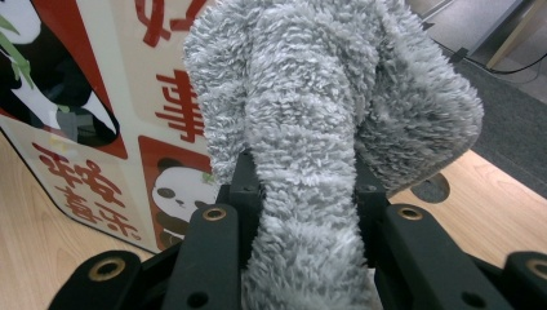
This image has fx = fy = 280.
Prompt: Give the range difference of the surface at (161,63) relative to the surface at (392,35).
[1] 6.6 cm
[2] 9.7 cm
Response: [1]

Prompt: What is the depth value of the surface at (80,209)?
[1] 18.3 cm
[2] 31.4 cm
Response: [2]

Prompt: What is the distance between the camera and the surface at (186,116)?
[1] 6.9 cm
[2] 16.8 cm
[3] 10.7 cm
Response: [2]

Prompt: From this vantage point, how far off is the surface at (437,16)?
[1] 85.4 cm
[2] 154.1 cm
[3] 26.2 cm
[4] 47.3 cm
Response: [2]

